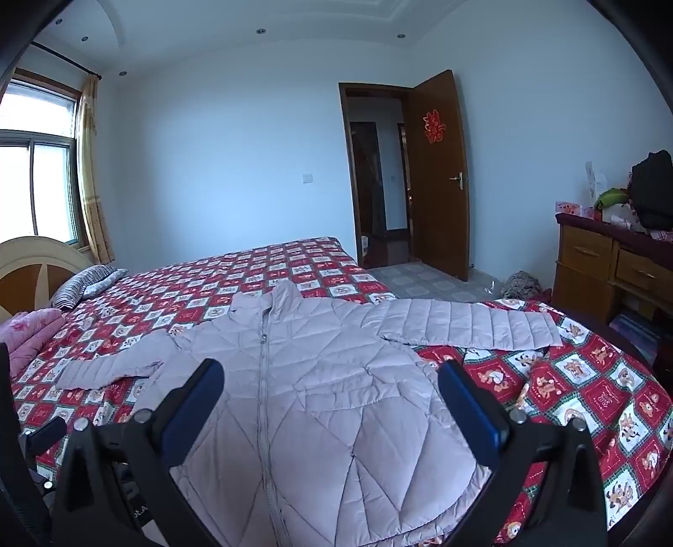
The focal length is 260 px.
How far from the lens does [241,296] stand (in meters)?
0.64

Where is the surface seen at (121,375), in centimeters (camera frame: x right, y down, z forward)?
(-42.8, 18.1, 37.7)

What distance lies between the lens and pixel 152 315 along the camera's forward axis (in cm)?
71.0

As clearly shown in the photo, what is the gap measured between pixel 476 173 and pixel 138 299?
2451 millimetres

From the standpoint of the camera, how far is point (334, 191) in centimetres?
234.9

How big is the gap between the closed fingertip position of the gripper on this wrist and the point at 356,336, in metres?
0.32

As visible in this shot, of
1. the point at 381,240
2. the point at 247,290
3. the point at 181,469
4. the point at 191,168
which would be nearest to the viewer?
the point at 181,469

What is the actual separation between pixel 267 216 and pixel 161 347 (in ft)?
6.61

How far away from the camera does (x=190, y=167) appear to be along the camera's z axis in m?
1.96

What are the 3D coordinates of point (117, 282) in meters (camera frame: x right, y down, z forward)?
(-1.434, -0.037, 1.302)

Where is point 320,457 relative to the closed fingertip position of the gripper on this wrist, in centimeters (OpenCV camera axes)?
(-1.1, 14.3, 10.1)

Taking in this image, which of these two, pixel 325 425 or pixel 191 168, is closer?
pixel 325 425

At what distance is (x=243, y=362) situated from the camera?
1.391 feet

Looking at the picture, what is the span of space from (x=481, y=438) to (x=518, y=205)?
6.508ft

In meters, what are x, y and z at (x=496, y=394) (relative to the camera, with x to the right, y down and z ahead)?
(0.229, 0.146, 0.277)

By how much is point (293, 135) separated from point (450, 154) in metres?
1.44

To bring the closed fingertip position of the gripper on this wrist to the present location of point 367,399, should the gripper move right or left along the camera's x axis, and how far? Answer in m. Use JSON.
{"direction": "right", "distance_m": 0.044}

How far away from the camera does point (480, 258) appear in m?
1.99

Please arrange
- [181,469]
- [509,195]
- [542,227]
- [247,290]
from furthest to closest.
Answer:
[509,195] → [542,227] → [247,290] → [181,469]

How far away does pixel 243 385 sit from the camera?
35.9 centimetres

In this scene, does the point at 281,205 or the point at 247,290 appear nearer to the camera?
the point at 247,290

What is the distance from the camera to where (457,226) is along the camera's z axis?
6.818 ft

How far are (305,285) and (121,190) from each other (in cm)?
243.8

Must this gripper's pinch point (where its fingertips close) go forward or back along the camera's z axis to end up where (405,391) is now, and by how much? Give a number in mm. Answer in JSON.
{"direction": "forward", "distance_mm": 145}

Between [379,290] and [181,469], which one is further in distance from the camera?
[379,290]

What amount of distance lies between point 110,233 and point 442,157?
10.409 feet

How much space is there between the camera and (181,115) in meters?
1.76
